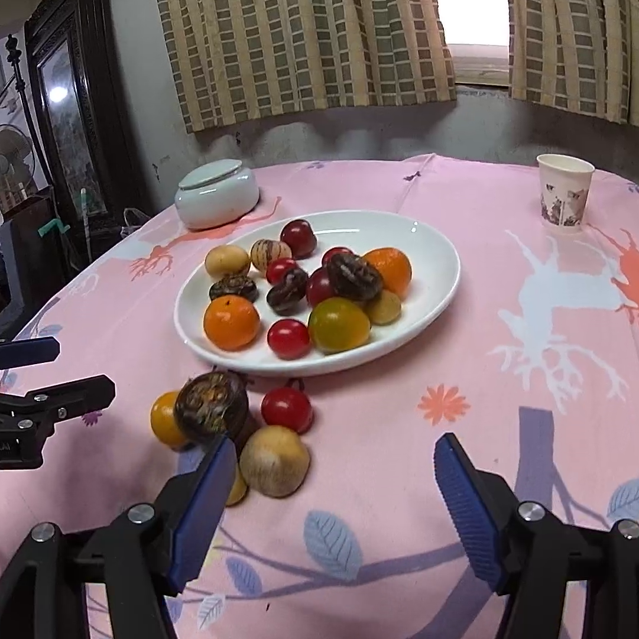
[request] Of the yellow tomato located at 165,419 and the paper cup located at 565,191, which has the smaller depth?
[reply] yellow tomato
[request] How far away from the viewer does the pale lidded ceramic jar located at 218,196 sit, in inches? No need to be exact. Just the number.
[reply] 19
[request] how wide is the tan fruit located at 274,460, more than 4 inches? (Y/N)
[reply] N
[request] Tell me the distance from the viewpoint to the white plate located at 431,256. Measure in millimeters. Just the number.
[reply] 326
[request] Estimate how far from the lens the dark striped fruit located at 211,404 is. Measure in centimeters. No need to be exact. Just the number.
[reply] 19
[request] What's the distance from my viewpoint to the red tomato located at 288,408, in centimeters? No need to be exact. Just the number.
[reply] 22
